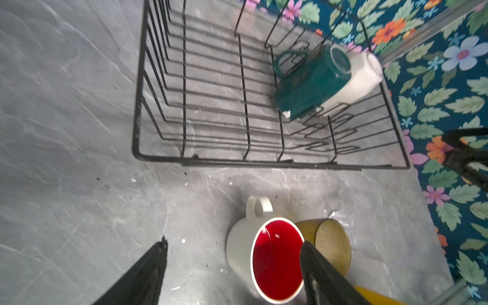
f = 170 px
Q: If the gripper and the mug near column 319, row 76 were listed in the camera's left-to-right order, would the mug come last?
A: yes
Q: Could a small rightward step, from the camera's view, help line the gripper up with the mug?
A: yes
